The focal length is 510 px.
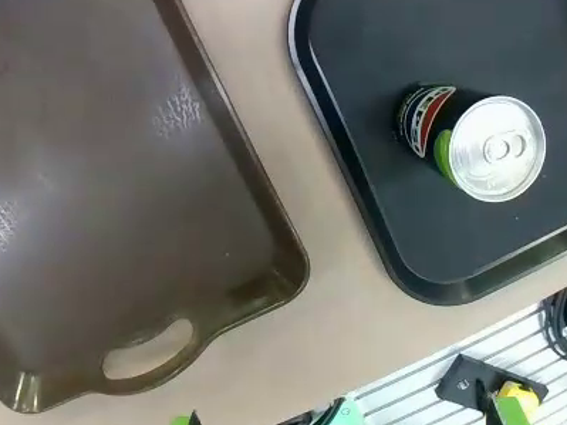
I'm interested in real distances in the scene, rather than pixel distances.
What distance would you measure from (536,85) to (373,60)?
123 millimetres

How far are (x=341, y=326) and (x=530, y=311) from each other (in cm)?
31.6

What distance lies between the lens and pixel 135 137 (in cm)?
33.2

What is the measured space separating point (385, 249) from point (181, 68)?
0.614 ft

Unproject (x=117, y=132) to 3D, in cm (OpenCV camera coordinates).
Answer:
(-11.1, -5.5, 33.1)

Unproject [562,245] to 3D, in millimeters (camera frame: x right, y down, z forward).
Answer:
(222, 22, 368)

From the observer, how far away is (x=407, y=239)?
14.34 inches

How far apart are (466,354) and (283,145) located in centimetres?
38.5

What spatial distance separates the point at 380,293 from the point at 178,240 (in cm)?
15.5

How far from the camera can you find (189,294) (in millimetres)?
369

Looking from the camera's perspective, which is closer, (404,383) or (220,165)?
(220,165)

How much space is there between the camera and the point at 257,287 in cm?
36.3

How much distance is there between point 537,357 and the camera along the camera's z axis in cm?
58.3

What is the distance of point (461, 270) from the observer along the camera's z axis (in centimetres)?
37.5

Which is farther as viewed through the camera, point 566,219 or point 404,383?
point 404,383

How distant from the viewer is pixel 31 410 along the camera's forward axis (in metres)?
0.371

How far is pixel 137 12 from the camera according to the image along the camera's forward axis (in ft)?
1.010

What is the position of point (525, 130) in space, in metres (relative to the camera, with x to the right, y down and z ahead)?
(0.114, -0.042, 0.224)

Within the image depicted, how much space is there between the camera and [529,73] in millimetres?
332

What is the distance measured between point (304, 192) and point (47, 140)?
0.600ft

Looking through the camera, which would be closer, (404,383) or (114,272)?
(114,272)
